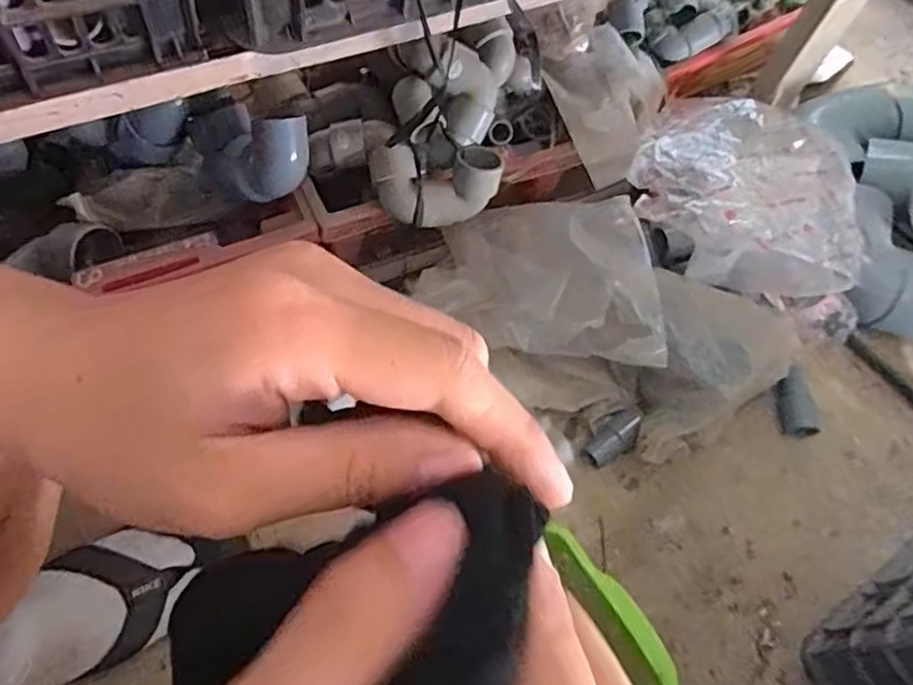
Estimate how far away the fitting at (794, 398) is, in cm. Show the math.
Edge pixels: (793, 367), (811, 437)
True size ≈ 7.9 cm
Apparent size = √((811 - 793)² + (437 - 367)²) = 72 px
Focal length ≈ 660 px
Depth = focal length · true size / apparent size = 660 · 7.9 / 72 = 72.4 cm
